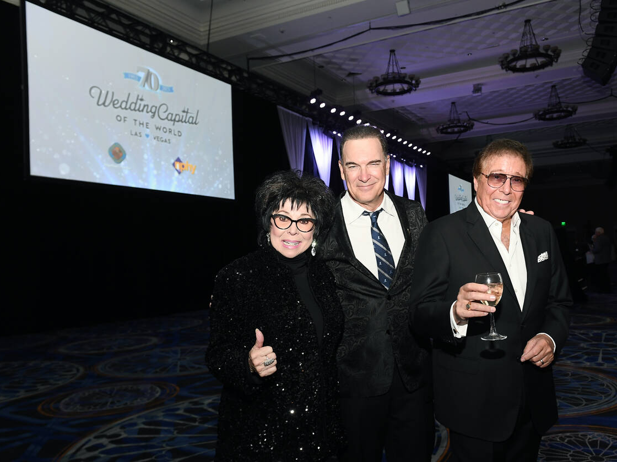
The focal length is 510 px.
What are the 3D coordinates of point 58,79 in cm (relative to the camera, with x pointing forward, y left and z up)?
(522, 255, 155)

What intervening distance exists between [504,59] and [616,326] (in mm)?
4779

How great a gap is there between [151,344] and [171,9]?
488cm

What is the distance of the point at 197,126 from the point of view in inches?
268

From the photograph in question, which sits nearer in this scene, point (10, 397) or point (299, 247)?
point (299, 247)

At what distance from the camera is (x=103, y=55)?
5.73 metres

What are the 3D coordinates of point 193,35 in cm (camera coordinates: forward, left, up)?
(812, 183, 310)

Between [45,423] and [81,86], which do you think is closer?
[45,423]

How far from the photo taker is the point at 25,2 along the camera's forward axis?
484 cm

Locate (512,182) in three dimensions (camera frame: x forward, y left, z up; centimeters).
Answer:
(162, -64, 15)

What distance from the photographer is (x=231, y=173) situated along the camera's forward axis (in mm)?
7359

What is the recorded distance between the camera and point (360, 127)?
1.92 meters

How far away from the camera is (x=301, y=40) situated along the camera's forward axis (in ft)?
27.1

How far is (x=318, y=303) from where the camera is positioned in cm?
168

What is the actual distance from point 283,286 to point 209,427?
1972 millimetres

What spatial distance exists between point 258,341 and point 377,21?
741 centimetres

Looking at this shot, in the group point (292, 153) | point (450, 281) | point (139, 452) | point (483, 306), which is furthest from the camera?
point (292, 153)

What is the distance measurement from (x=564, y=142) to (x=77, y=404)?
564 inches

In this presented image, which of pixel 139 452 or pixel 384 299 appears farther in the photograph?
pixel 139 452

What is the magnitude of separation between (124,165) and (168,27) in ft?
9.80

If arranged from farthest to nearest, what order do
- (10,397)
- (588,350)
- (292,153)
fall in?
(292,153)
(588,350)
(10,397)

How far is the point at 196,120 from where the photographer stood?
6.81 m

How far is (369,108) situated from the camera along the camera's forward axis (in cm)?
1254
